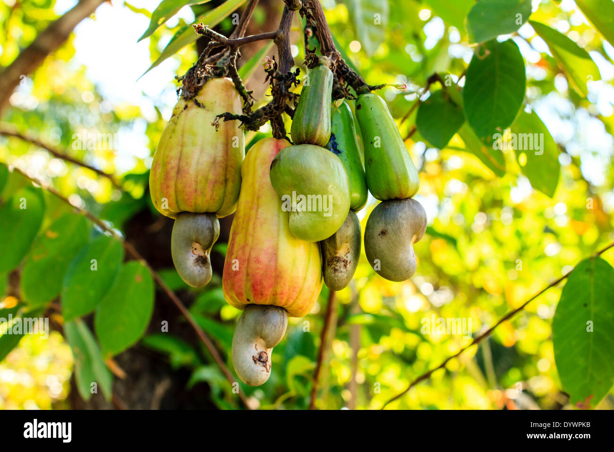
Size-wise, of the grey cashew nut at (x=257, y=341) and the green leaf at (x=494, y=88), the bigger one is the green leaf.
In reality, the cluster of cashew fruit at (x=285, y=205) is 104 mm wide.
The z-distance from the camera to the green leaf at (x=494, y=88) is 344 mm.
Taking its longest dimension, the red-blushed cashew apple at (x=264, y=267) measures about 98 mm.
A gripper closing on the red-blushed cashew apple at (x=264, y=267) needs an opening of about 38 mm.
